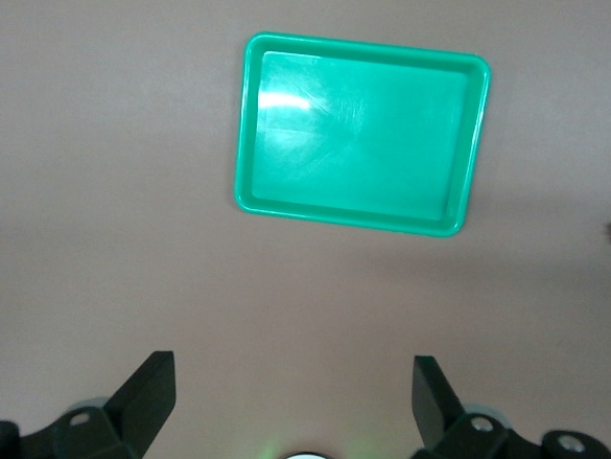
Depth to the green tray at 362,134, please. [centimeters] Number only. 58.8
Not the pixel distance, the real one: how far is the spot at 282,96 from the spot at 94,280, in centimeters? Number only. 43.0
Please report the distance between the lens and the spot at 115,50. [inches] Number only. 23.4
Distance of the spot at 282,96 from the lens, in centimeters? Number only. 58.8
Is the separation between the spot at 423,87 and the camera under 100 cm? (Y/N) Y
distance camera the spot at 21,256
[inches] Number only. 26.9
